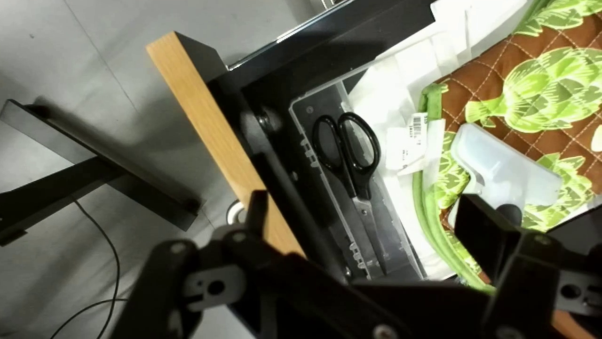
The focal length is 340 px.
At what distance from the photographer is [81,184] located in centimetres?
84.0

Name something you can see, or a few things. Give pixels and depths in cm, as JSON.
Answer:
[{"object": "brown quilted cloth", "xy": [550, 103], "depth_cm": 24.6}]

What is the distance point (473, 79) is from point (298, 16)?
2.769 feet

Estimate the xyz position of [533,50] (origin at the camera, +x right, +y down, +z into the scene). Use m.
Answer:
(0.157, -0.081, 0.234)

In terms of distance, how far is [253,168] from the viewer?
8.45 inches

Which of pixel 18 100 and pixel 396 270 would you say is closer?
pixel 396 270

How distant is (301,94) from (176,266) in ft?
0.665

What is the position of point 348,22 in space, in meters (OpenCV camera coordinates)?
(0.031, -0.098, 0.230)

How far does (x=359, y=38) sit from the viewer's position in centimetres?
27.4

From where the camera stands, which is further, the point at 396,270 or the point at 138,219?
the point at 138,219

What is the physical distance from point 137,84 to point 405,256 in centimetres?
96.3

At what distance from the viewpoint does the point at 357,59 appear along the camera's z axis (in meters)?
0.282

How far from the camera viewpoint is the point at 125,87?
1.017 metres

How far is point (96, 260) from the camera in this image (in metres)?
1.168

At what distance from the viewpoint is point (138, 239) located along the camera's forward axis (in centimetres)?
115.4

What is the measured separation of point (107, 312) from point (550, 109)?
1.408 metres

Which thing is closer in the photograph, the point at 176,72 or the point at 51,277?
the point at 176,72

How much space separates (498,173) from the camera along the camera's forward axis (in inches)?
9.04
